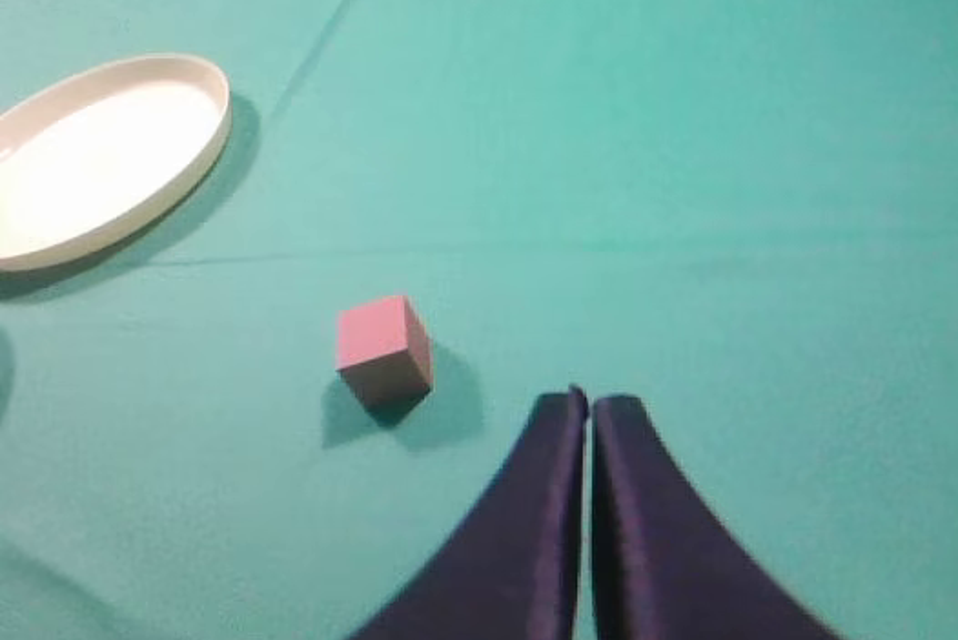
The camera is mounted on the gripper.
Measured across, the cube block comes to 4 cm.
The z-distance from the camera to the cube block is 36 cm.
